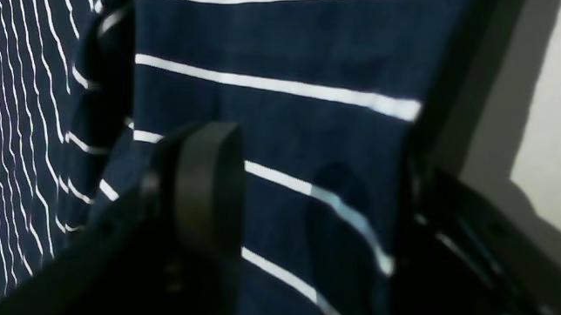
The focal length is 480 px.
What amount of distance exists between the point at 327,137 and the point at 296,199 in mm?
19

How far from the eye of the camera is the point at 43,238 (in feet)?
1.105

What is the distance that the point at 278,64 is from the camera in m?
0.131

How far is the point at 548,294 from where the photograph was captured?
0.059m

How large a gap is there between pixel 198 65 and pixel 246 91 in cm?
2.5

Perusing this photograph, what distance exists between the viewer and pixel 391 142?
9.8cm

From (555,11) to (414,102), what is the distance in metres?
0.033

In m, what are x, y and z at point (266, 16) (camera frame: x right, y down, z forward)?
(-0.003, -0.038, 0.135)

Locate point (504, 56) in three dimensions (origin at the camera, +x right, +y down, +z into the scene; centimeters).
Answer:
(4.5, -2.0, 9.3)

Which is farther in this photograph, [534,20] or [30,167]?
[30,167]

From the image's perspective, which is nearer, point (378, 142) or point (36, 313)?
point (36, 313)

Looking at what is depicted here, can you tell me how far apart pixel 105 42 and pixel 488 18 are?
16.3 centimetres

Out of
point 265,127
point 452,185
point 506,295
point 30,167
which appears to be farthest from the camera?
point 30,167

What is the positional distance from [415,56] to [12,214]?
0.392m

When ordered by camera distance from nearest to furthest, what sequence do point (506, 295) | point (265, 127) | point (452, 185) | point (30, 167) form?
point (506, 295), point (452, 185), point (265, 127), point (30, 167)

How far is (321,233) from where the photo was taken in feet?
0.377

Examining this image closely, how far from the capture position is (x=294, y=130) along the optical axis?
125mm

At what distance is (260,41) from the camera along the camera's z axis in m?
0.136

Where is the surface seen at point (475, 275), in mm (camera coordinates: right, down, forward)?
(30, 18, 70)

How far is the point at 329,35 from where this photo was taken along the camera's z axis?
0.117 metres

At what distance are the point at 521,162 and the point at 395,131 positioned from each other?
2.7cm

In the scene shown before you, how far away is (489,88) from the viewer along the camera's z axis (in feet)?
0.302

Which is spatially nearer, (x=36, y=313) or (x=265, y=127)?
(x=36, y=313)
